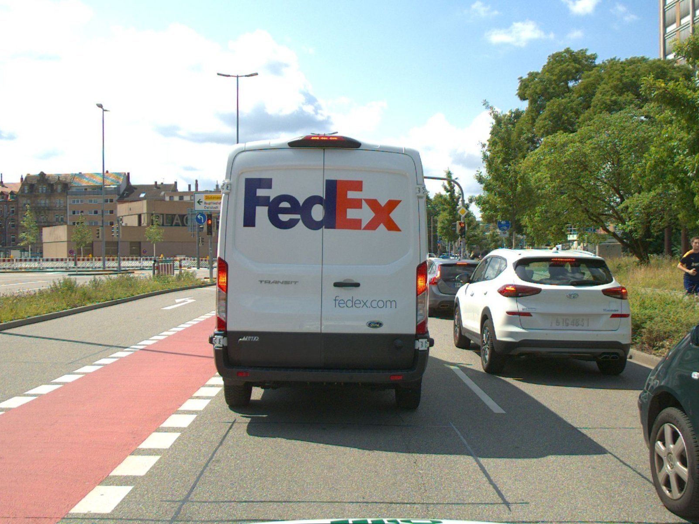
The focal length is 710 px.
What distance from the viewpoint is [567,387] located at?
8508 mm

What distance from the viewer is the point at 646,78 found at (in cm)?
974

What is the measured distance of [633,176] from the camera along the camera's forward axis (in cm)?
2136

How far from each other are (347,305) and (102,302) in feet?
48.7

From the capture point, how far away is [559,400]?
304 inches

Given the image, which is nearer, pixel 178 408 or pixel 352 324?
pixel 352 324

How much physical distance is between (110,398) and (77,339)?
5.55 m

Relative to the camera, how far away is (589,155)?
3720cm

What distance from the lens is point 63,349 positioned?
1119 centimetres

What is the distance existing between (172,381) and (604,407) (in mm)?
4955

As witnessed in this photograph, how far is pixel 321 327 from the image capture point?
243 inches

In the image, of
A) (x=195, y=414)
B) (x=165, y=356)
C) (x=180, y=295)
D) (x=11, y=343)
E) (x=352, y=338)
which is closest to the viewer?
(x=352, y=338)

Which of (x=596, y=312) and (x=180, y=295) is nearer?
(x=596, y=312)

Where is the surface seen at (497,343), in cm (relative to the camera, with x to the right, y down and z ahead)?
(195, 102, 932)

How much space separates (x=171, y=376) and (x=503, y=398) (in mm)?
4069

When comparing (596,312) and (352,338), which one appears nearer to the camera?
(352,338)

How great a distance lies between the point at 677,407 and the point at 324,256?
3028 millimetres

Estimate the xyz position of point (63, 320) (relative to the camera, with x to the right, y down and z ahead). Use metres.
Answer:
(-6.39, 1.24, 15.76)

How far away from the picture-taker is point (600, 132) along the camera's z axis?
112 feet

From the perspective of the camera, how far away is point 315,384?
276 inches

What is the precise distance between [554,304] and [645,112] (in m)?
29.6

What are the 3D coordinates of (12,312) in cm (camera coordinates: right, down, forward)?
(-716, 103, 1498)

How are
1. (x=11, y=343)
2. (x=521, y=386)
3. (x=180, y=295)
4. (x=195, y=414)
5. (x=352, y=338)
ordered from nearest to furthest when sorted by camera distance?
(x=352, y=338), (x=195, y=414), (x=521, y=386), (x=11, y=343), (x=180, y=295)
